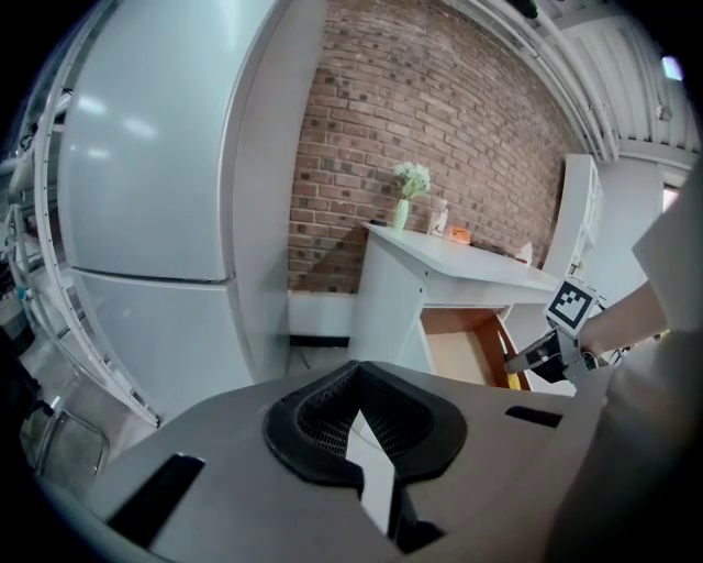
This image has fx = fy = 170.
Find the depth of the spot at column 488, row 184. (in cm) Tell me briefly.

Close to 76.1 centimeters.

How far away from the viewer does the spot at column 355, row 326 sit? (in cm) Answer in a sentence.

I'd say 81.3 centimeters.

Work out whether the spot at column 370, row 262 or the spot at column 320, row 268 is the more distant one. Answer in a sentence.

The spot at column 320, row 268 is further away.

